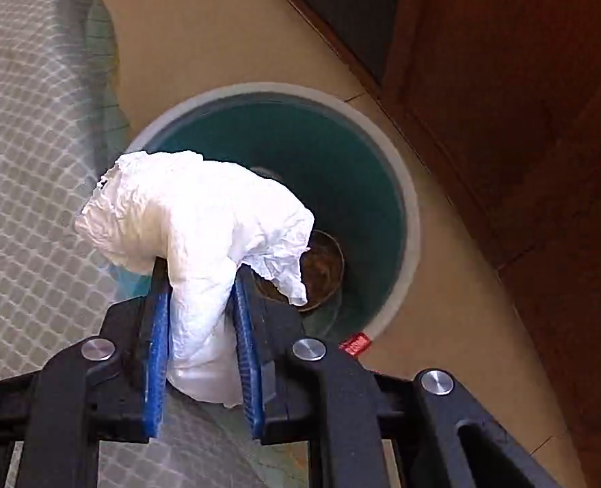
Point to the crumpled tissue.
(x=200, y=218)
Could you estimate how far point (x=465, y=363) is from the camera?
about 67.3cm
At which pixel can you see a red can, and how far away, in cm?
not in frame
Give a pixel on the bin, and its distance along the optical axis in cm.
(x=378, y=163), 31.8cm
